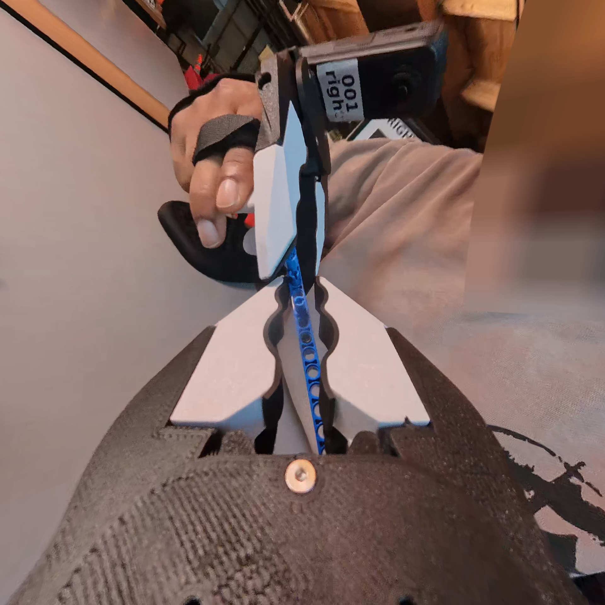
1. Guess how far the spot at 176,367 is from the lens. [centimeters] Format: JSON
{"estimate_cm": 7.8}
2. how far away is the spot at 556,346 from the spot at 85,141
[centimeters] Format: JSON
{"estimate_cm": 49.6}
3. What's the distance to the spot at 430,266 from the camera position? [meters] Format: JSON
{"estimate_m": 0.251}
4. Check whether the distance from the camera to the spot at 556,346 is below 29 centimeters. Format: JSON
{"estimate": true}
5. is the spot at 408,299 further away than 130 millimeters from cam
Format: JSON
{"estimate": true}
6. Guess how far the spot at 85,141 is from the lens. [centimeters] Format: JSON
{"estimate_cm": 29.0}
